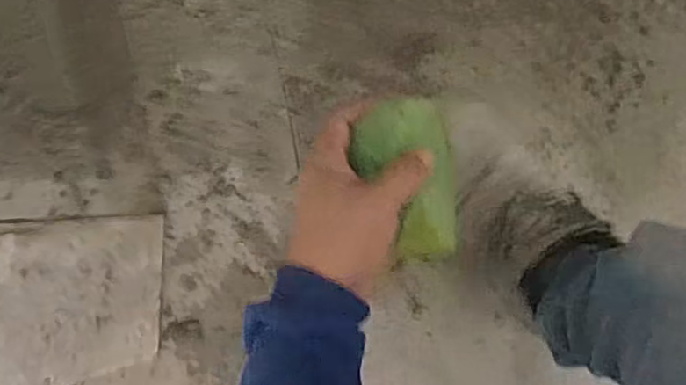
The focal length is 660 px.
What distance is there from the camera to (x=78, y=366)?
0.598 metres

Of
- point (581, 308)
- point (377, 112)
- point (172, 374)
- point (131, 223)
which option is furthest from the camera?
point (172, 374)

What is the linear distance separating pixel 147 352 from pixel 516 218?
40.3cm

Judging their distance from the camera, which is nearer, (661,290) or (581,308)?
(661,290)

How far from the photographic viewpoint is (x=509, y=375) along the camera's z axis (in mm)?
700

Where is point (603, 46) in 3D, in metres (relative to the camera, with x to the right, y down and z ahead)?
(0.272, -0.152, 0.696)

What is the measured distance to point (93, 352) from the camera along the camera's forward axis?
616 millimetres

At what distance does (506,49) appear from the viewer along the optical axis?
70.1cm

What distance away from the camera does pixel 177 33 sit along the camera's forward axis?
71.1cm

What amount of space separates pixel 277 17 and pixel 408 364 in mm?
398

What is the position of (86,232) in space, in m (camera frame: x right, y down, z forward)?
(-0.235, 0.037, 0.596)

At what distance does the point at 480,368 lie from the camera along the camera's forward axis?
0.705 m

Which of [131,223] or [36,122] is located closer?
[131,223]

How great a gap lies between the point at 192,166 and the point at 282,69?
0.473 ft

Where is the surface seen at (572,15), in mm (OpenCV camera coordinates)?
(240, -185, 698)

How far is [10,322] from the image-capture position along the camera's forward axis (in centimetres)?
52.0

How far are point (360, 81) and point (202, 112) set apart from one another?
6.91 inches

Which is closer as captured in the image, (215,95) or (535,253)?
(535,253)

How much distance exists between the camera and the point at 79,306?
59.3 cm

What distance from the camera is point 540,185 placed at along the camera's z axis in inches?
25.33

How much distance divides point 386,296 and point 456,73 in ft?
0.815

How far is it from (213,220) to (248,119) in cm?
11.5

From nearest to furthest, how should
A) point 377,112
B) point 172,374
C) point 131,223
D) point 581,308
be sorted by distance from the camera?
point 377,112, point 581,308, point 131,223, point 172,374
